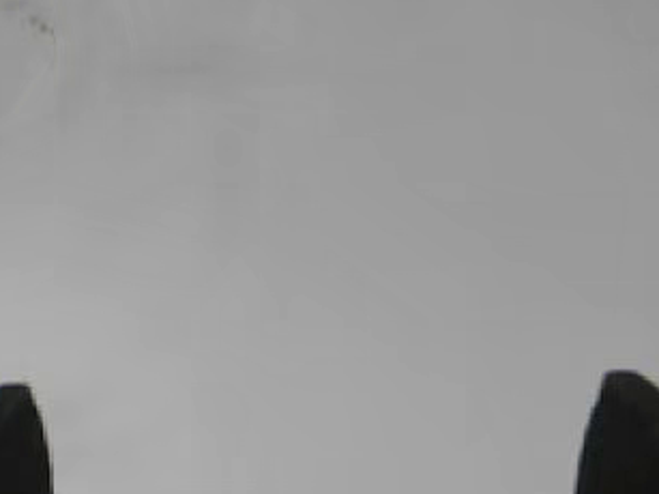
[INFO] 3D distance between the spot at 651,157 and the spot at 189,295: 7 in
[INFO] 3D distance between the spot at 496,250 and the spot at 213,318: 4 in
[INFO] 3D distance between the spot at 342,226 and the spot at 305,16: 4 in
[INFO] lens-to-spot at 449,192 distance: 15 in
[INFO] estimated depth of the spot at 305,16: 16 in
